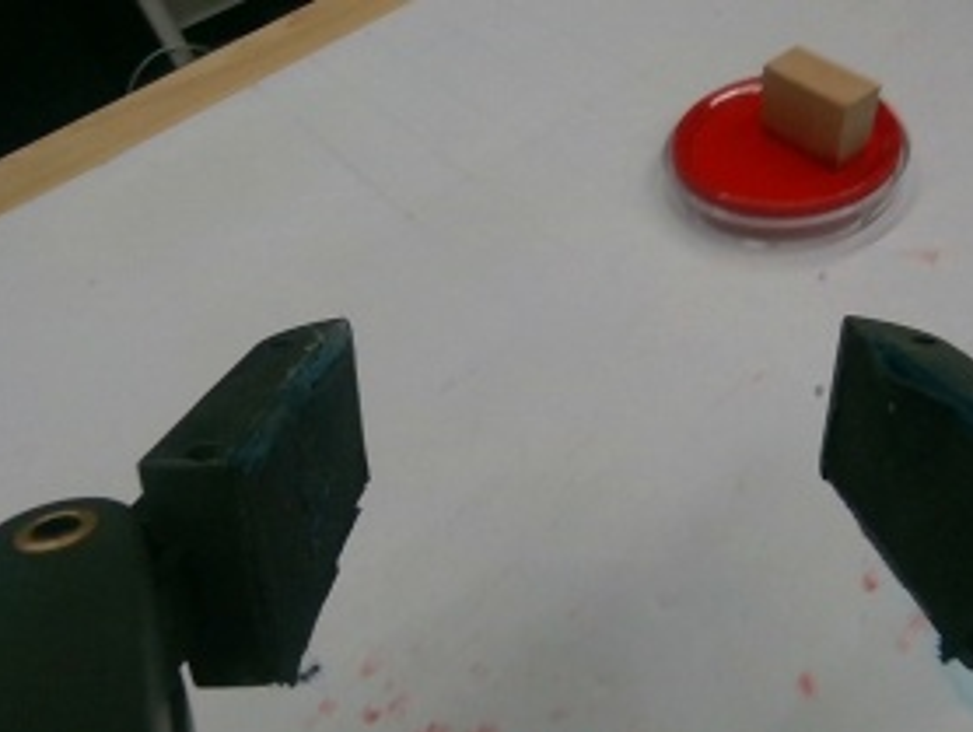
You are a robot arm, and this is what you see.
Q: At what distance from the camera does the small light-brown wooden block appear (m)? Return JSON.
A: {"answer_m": 0.232}
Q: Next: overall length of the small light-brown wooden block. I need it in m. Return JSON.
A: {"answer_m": 0.037}
